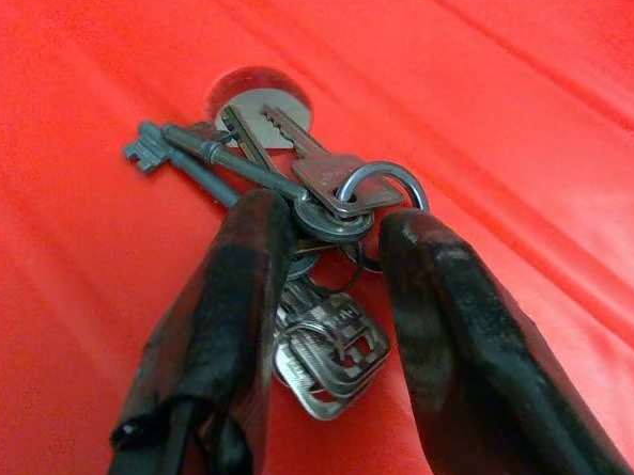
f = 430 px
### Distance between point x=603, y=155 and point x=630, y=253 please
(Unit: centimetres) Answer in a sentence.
The Euclidean distance from point x=603, y=155 to point x=630, y=253 measures 2.9 centimetres.

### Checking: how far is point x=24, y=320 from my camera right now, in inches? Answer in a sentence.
The range from the camera to point x=24, y=320 is 4.1 inches.

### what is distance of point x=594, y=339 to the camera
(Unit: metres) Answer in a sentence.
Looking through the camera, point x=594, y=339 is about 0.104 metres away.

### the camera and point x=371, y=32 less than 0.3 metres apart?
yes

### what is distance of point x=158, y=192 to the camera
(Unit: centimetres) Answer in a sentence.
The distance between the lens and point x=158, y=192 is 11.7 centimetres.

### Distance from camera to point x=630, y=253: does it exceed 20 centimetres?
no

